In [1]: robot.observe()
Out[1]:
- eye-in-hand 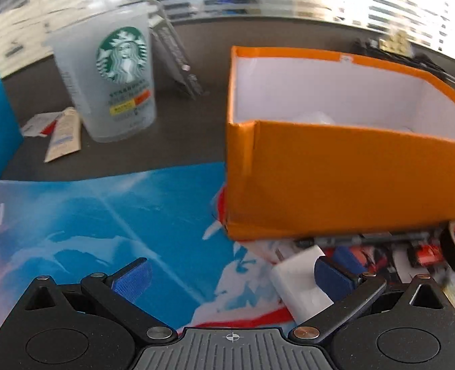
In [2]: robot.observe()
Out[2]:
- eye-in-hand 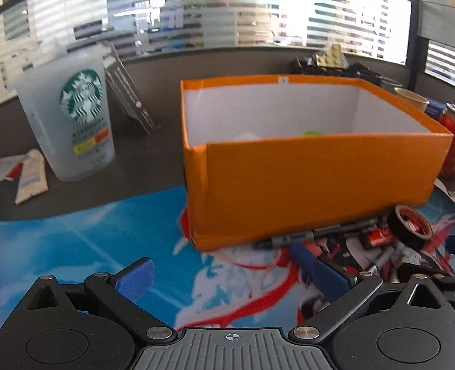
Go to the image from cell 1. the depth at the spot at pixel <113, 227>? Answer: About 21.1 cm
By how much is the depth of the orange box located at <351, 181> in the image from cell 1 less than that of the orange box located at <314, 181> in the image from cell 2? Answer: 4.4 cm
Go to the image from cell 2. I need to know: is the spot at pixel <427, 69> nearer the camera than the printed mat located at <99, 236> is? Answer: No
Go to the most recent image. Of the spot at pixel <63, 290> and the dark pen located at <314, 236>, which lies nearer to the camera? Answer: The spot at pixel <63, 290>
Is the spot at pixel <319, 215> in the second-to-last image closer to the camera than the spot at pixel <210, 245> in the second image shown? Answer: Yes
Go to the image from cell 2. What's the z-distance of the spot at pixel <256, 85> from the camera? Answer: About 32.6 cm
